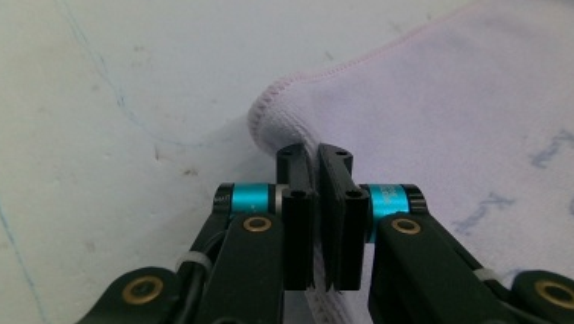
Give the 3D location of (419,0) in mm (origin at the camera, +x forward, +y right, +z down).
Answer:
(181, 73, -89)

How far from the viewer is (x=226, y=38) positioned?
15.4 centimetres

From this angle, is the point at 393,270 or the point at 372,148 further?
the point at 372,148

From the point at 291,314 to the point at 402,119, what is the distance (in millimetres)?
89

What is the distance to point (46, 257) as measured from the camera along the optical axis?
0.349ft

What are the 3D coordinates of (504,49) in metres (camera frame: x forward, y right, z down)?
(0.173, 0.113, -0.059)

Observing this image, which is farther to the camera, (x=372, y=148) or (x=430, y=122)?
(x=430, y=122)

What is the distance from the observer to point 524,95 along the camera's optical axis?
16.0cm

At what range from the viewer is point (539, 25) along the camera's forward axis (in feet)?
0.603

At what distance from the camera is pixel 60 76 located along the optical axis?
136 millimetres

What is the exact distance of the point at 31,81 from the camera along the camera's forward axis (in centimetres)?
13.3

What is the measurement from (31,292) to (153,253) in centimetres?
3.8

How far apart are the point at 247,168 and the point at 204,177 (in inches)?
0.65

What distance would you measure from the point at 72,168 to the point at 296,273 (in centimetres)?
9.3

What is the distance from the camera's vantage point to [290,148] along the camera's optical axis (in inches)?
4.20

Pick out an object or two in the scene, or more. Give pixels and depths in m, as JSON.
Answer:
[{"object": "towel", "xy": [443, 117], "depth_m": 0.149}]

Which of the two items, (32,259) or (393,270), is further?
(32,259)

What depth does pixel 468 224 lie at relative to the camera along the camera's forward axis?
129mm
